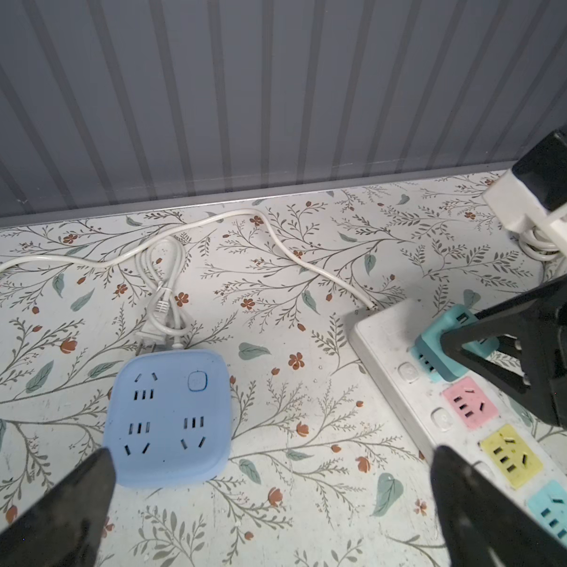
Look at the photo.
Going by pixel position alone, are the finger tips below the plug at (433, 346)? yes
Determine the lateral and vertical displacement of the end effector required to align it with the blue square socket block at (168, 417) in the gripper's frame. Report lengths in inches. 3.2 inches left, then 4.6 inches down
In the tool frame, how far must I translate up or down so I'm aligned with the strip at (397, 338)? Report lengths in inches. 3.6 inches down
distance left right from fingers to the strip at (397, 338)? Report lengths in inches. 4.8 inches right
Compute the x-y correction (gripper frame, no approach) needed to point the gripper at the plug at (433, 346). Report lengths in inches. 5.2 inches right, then 2.6 inches down
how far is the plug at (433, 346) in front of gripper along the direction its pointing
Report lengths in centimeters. 14.2 centimeters
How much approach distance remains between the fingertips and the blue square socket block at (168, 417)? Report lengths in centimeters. 12.3 centimeters
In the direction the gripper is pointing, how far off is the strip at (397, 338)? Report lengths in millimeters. 185 millimeters
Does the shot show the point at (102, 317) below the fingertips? no
